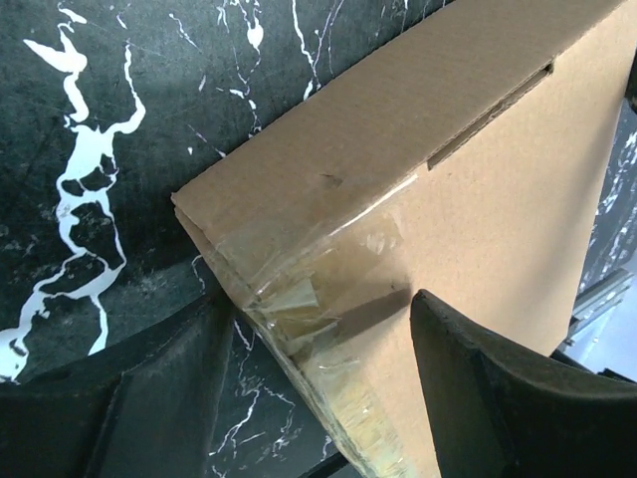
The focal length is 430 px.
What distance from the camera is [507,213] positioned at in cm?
16.4

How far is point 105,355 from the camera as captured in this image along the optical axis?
0.287 feet

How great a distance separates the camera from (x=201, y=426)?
0.113 meters

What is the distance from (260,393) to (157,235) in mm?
118

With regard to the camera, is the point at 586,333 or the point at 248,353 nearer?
the point at 248,353

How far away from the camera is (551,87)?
14.2 centimetres

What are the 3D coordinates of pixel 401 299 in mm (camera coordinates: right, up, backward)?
(28, -20, -145)

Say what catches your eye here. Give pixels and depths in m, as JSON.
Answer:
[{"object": "express box", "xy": [491, 198], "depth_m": 0.151}]

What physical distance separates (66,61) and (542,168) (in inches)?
6.45

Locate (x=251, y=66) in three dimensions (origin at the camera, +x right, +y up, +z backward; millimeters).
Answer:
(-22, 57, -144)

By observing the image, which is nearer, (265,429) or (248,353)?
(248,353)

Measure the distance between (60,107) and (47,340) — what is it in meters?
0.078

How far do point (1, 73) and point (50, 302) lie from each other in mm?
70

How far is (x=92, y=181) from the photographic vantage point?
0.131m

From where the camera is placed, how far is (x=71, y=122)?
0.120 m

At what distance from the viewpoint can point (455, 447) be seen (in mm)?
98

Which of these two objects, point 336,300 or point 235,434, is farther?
point 235,434

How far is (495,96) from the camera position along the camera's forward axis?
131mm
